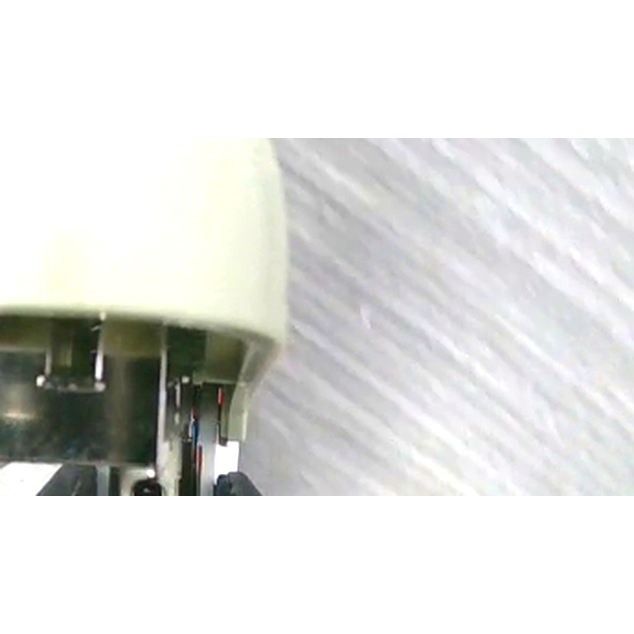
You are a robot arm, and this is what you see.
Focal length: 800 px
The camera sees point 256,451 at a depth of 17.8 centimetres.
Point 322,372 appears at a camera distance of 17.8 centimetres.
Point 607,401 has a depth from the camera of 18.6 centimetres.
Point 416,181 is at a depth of 17.6 centimetres.
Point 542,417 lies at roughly 18.4 centimetres from the camera.
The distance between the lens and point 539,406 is 18.4 centimetres.
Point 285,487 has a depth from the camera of 17.9 centimetres.
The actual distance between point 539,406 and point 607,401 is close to 1.5 centimetres.
